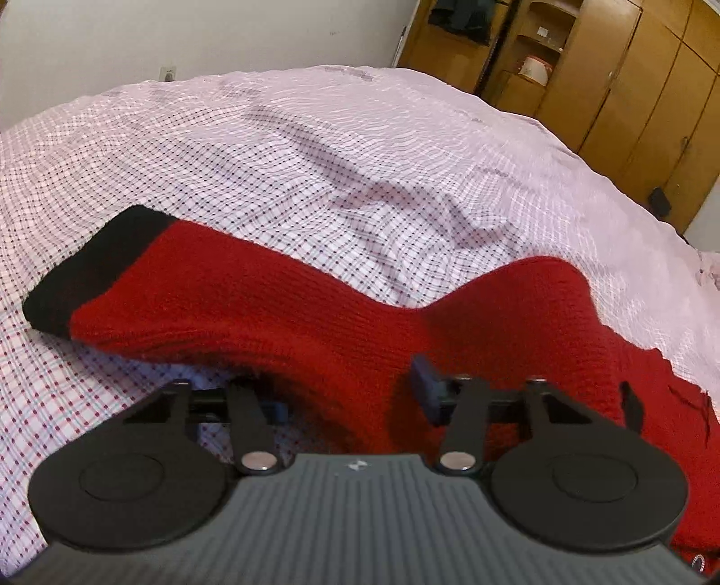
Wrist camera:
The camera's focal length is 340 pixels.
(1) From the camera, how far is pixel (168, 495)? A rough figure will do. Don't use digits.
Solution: four centimetres
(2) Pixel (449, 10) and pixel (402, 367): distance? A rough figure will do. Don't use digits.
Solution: three hundred fourteen centimetres
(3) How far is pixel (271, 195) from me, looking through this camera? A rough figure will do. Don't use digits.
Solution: twenty-four centimetres
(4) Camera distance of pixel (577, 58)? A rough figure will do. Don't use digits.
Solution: one hundred seventy centimetres
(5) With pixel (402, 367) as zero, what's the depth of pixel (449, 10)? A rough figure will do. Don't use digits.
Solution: one hundred ninety-two centimetres
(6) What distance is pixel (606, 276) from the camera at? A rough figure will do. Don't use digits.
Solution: thirty-five centimetres
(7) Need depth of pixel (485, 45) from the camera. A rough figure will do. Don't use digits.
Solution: two hundred twenty-four centimetres
